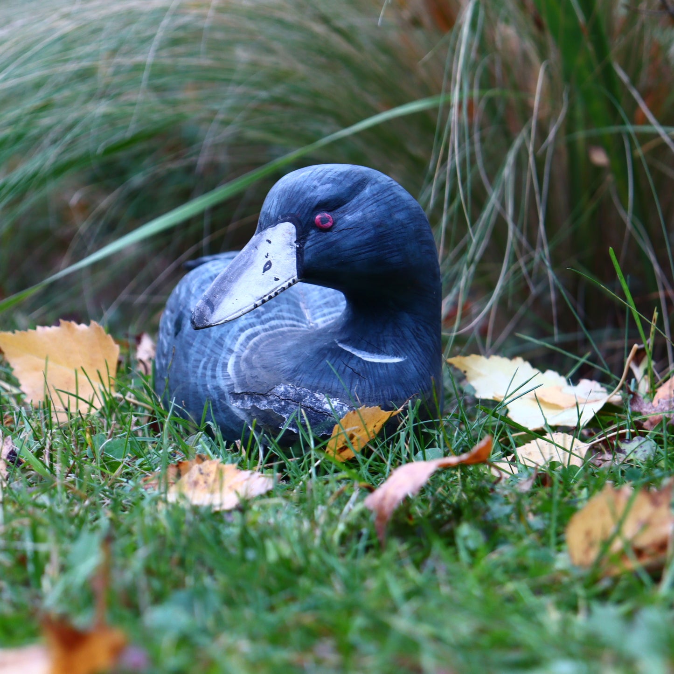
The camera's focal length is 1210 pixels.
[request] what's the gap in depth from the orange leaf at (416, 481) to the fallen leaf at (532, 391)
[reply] 16.3 cm
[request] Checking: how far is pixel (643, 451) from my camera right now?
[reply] 60.1 cm
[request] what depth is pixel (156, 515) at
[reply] 50.9 cm
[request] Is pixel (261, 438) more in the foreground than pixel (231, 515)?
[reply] No
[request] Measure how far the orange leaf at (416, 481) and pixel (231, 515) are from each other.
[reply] 8.2 cm
